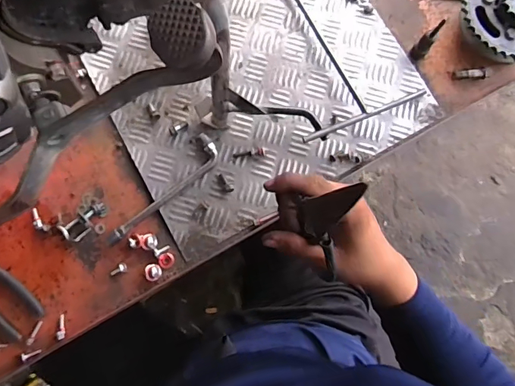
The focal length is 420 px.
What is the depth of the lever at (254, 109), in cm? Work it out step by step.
Opposite edges: (226, 99), (320, 125)
Actual span ≈ 12.5 cm
Span in the image = √((320 - 226)² + (125 - 99)²) = 98 px
Depth = focal length × actual span / span in the image = 420 × 12.5 / 98 = 53.6 cm
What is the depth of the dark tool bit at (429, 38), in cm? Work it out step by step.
Opposite edges: (445, 18), (411, 61)
Actual span ≈ 7.3 cm
Span in the image = √((445 - 411)² + (61 - 18)²) = 55 px
Depth = focal length × actual span / span in the image = 420 × 7.3 / 55 = 55.7 cm
